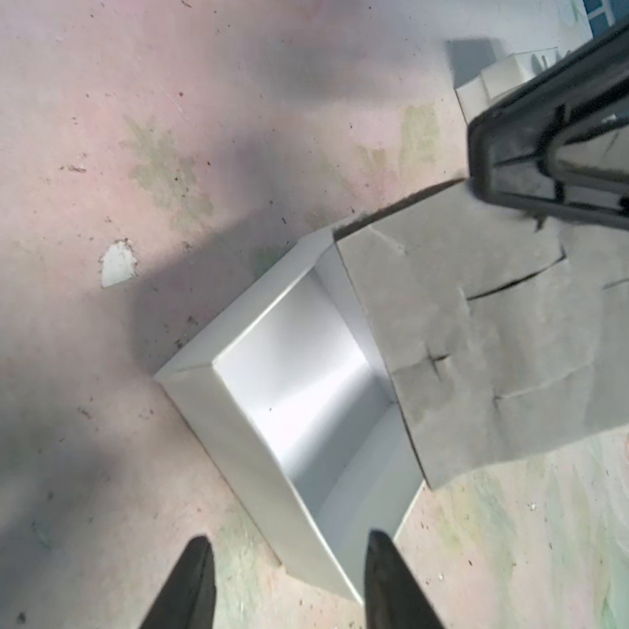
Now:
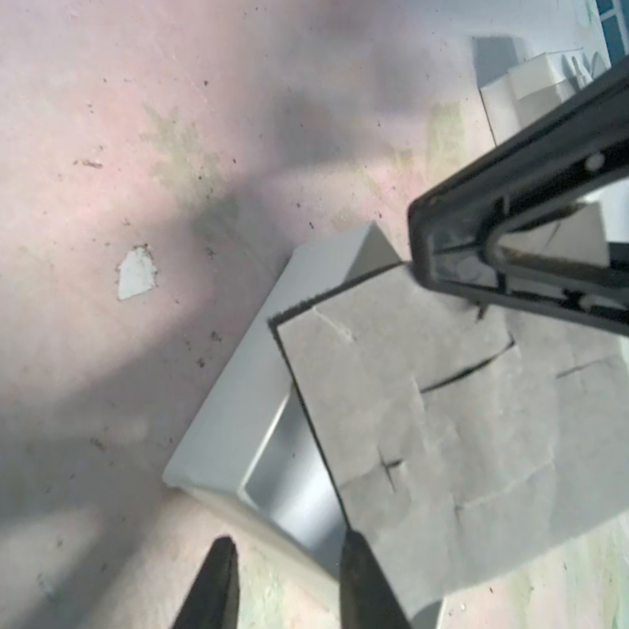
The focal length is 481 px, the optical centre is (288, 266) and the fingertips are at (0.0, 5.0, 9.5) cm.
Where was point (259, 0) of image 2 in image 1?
[231, 17]
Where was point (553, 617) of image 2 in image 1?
[538, 593]
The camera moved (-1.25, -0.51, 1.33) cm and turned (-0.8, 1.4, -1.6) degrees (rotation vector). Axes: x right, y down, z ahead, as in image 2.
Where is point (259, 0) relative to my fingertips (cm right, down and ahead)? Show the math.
In image 1: (231, 17)
Lens distortion: small
Without the rotation = (231, 17) rotated by (0.8, -1.4, 1.6) degrees = (226, 6)
Shift in x = 226 - 259 = -33 px
Pixels from centre = 226 - 288 = -62 px
Depth = (focal length × move right - pixels from centre × move ahead) / shift = (481 × (-1.25) - (-62) × 1.33) / (-33) = (-601.25 - (-82.46)) / (-33) = -518.79 / (-33) = 15.7 cm
Right of the camera ≈ -1.0 cm
Down from the camera ≈ -8.2 cm
From the fingertips = (right, down, depth) - fingertips = (-1.0, -8.2, 15.7) - (0.0, 5.0, 9.5) = (-1.0, -13.2, 6.2) cm
Between the fingers? no
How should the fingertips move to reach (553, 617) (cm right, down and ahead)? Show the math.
In image 1: (538, 593)
Lens distortion: small
Without the rotation = (538, 593) rotated by (0.8, -1.4, 1.6) degrees = (512, 586)
Shift in x = 512 - 553 = -41 px
Pixels from centre = 512 - 288 = 224 px
Depth = (focal length × move right - pixels from centre × move ahead) / shift = (481 × (-1.25) - 224 × 1.33) / (-41) = (-601.25 - 297.92) / (-41) = -899.17 / (-41) = 21.9 cm
Right of the camera ≈ 12.1 cm
Down from the camera ≈ 14.9 cm
From the fingertips = (right, down, depth) - fingertips = (12.1, 14.9, 21.9) - (0.0, 5.0, 9.5) = (12.1, 9.9, 12.4) cm
Between the fingers? no
